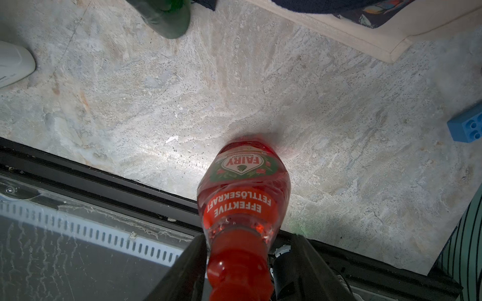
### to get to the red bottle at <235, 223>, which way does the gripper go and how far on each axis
left 0.007 m, up 0.001 m and forward 0.013 m

